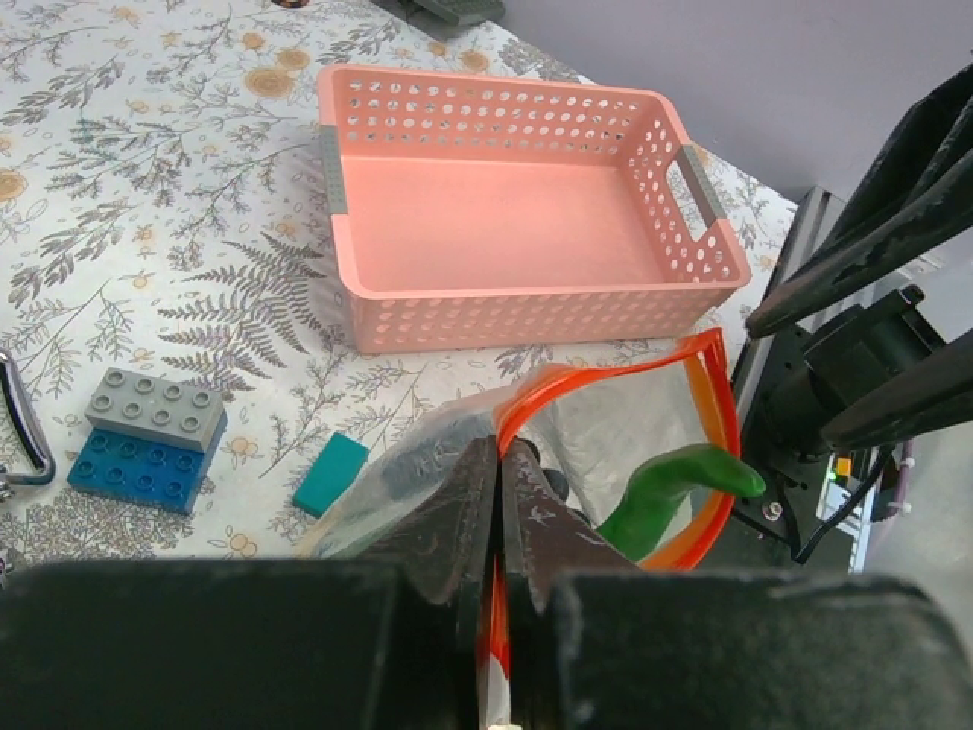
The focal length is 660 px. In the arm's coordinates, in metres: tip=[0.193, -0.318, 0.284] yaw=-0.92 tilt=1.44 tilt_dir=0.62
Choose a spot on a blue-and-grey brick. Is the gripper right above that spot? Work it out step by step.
Blue-and-grey brick: at (149, 432)
Going straight down, the gripper lands at: (380, 651)
Gap right in the picture ~ -0.143 m
Gap up in the picture ~ 0.100 m
Picture right, in the arm's axes = (cos(yaw), sin(yaw)) = (cos(-0.92), sin(-0.92)) = (0.606, -0.796)
Picture up, in the arm's axes = (-sin(yaw), cos(yaw)) = (0.796, 0.606)
Move = gap right * picture right + gap up * picture up = -0.143 * (0.606, -0.796) + 0.100 * (0.796, 0.606) = (-0.007, 0.174) m
New position = tip + move = (0.193, -0.318) + (-0.007, 0.174) = (0.186, -0.144) m
Length of the move = sqrt((-0.007)**2 + 0.174**2) = 0.174 m
Lined up (within 0.02 m)? 0.174 >= 0.02, so no
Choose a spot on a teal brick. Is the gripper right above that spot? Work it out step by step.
Teal brick: at (330, 473)
Going straight down, the gripper lands at: (380, 651)
Gap right in the picture ~ -0.043 m
Gap up in the picture ~ 0.097 m
Picture right, in the arm's axes = (cos(yaw), sin(yaw)) = (cos(-0.92), sin(-0.92)) = (0.606, -0.796)
Picture up, in the arm's axes = (-sin(yaw), cos(yaw)) = (0.796, 0.606)
Move = gap right * picture right + gap up * picture up = -0.043 * (0.606, -0.796) + 0.097 * (0.796, 0.606) = (0.051, 0.093) m
New position = tip + move = (0.193, -0.318) + (0.051, 0.093) = (0.244, -0.225) m
Length of the move = sqrt(0.051**2 + 0.093**2) = 0.106 m
Lined up (within 0.02 m)? 0.106 >= 0.02, so no
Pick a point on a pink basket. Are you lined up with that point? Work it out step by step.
Pink basket: at (514, 228)
Going straight down, the gripper lands at: (380, 651)
Gap right in the picture ~ 0.075 m
Gap up in the picture ~ 0.334 m
Picture right, in the arm's axes = (cos(yaw), sin(yaw)) = (cos(-0.92), sin(-0.92)) = (0.606, -0.796)
Picture up, in the arm's axes = (-sin(yaw), cos(yaw)) = (0.796, 0.606)
Move = gap right * picture right + gap up * picture up = 0.075 * (0.606, -0.796) + 0.334 * (0.796, 0.606) = (0.311, 0.143) m
New position = tip + move = (0.193, -0.318) + (0.311, 0.143) = (0.504, -0.175) m
Length of the move = sqrt(0.311**2 + 0.143**2) = 0.342 m
Lined up (within 0.02 m)? 0.342 >= 0.02, so no
